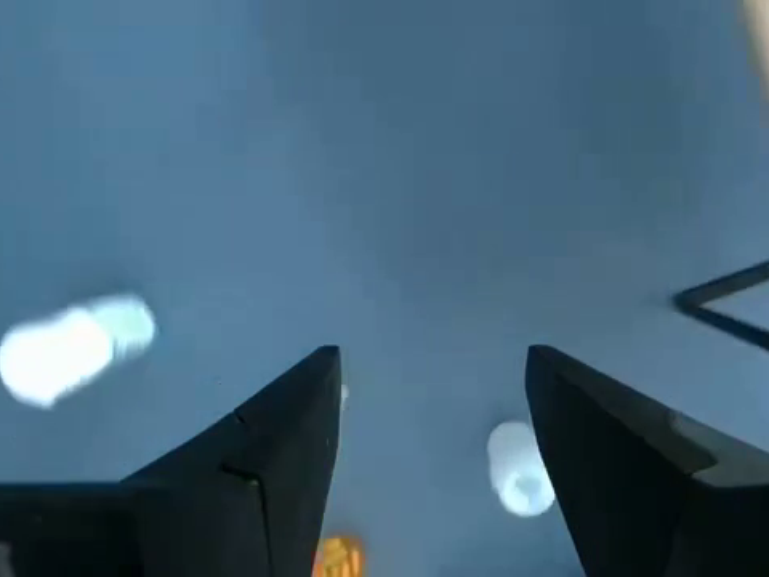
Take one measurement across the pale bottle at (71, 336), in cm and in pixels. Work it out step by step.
Physical size: about 4.2 cm
Opposite edges: (59, 312), (93, 380)
Size in the image = sqrt((93 - 59)^2 + (380 - 312)^2) = 76 px
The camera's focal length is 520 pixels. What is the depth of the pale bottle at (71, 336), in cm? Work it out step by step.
Depth = focal length * physical size / size in the image = 520 * 4.2 / 76 = 28.7 cm
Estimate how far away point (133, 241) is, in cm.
34.3
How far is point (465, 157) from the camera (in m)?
0.322
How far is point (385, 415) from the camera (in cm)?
34.6
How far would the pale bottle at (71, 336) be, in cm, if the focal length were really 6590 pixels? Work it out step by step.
Depth = focal length * physical size / size in the image = 6590 * 4.2 / 76 = 364.2 cm
